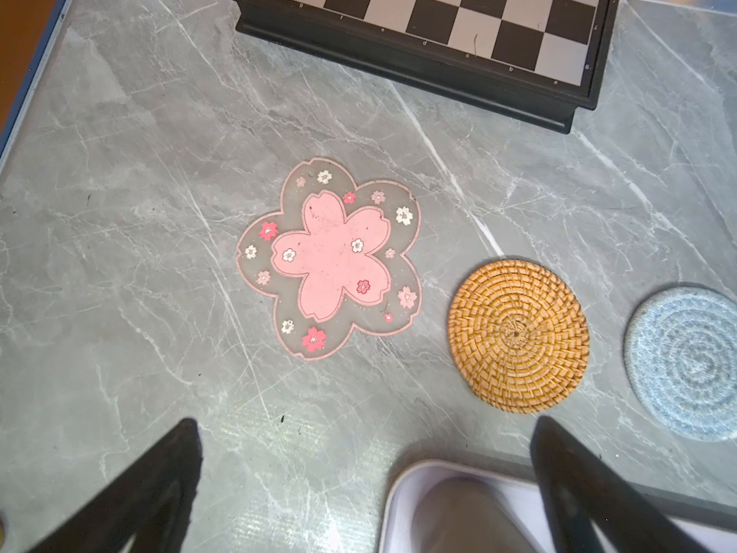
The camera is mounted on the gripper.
If we want the gripper farther from the chequered board at pixel [505, 2], do we nudge it right or left?
left
i want the flower coaster at pixel [319, 254] where the chequered board at pixel [505, 2] is. how far left/right, up/down and forward/back in camera terms?
6.1 inches to the right, then 7.6 inches up, then 0.0 inches forward
Should the gripper translate right or left in the image frame to increase separation from the pink flower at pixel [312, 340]?
right
